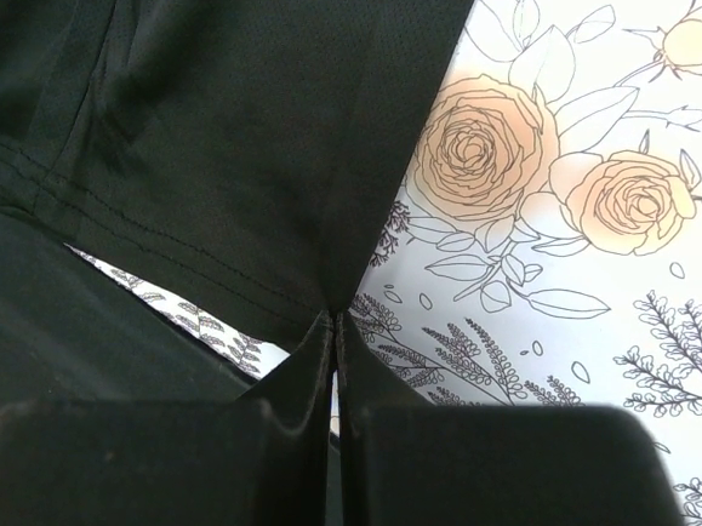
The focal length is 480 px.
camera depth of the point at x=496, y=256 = 5.3 in
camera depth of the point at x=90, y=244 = 7.4 in
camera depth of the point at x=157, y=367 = 7.6 in
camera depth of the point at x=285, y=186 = 6.0 in
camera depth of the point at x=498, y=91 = 4.9 in
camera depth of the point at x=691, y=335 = 4.9 in
